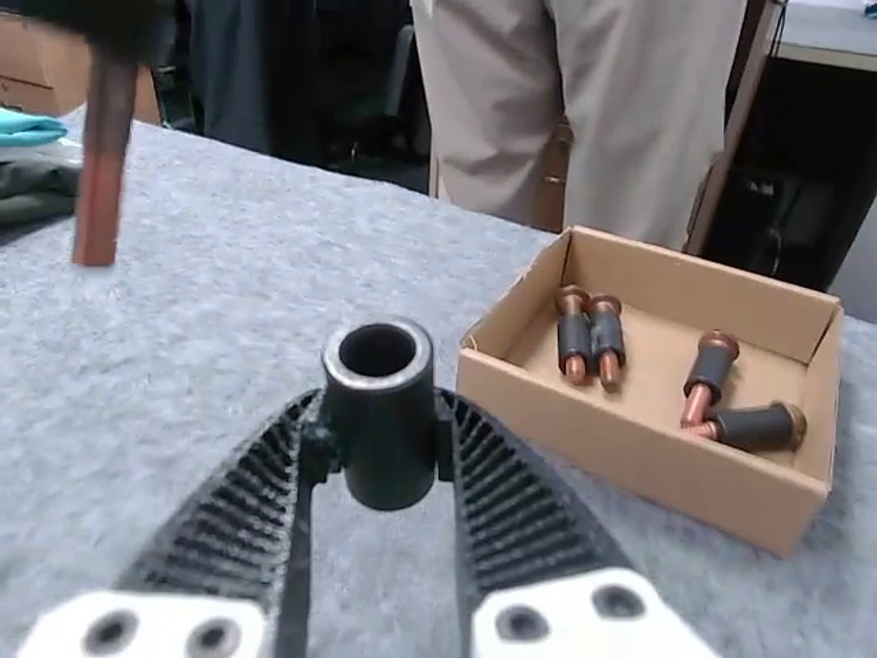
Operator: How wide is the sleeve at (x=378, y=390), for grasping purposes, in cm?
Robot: 2.0 cm
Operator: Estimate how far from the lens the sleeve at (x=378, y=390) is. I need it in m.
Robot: 0.104 m
